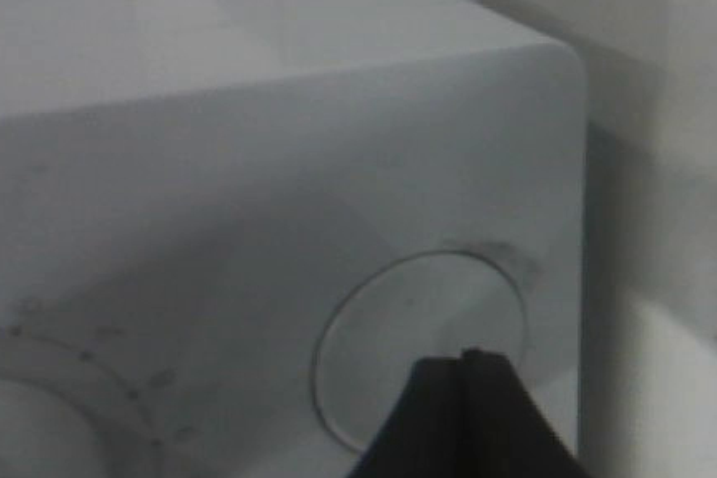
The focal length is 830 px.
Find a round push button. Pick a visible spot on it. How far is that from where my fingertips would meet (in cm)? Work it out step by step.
Where the fingertips would meet: pixel (457, 415), depth ≈ 12.0 cm
Round push button: pixel (404, 334), depth ≈ 12.2 cm
Forward = object depth − fingertip depth = 12.2 − 12.0 = 0.2 cm
Right of the fingertips ≈ -0.8 cm
Down from the fingertips ≈ -1.1 cm
Total distance = √(forward² + right² + down²) = √(0.2² + (-0.8)² + (-1.1)²) = 1.4 cm
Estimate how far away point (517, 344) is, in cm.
13.3
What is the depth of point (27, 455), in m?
0.090
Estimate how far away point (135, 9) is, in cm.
13.9
